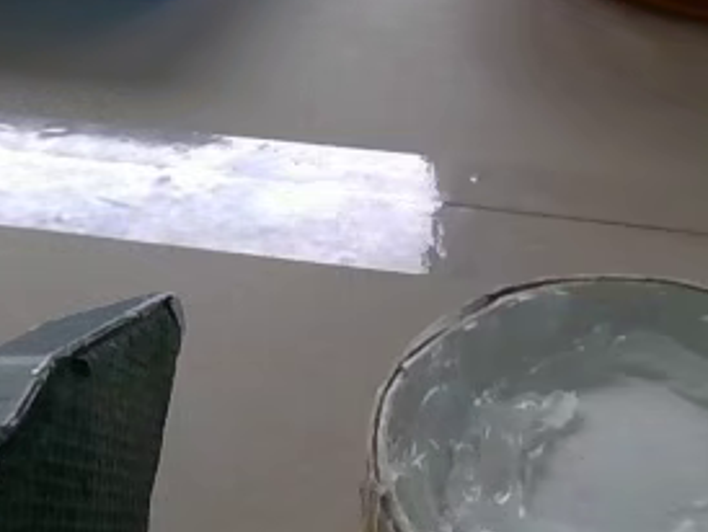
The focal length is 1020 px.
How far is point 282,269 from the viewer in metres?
0.248

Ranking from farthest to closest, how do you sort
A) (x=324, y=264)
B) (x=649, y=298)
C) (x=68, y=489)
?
(x=324, y=264) > (x=649, y=298) > (x=68, y=489)

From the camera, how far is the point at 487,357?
9.6 cm

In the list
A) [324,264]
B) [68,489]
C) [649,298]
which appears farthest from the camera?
[324,264]

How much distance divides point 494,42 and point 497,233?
11.9 centimetres

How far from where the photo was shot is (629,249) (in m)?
0.243

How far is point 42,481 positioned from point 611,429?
0.047 meters

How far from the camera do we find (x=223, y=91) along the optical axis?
0.328 metres

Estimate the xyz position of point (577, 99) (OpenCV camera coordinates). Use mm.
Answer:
(70, -52, 312)

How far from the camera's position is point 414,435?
9.0 cm

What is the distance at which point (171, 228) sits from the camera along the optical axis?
26.7cm

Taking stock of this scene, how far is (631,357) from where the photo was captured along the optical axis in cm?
9.6

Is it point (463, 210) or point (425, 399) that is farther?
point (463, 210)

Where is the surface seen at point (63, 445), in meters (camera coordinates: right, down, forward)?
(-0.021, 0.013, 0.078)

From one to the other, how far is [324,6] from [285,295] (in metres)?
0.175

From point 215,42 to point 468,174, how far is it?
4.98 inches

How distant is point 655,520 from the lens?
0.272 ft

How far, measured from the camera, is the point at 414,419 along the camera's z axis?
0.300 feet

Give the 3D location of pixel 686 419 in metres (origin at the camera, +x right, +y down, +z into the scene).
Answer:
(0.030, 0.014, 0.090)

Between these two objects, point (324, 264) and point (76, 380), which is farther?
point (324, 264)
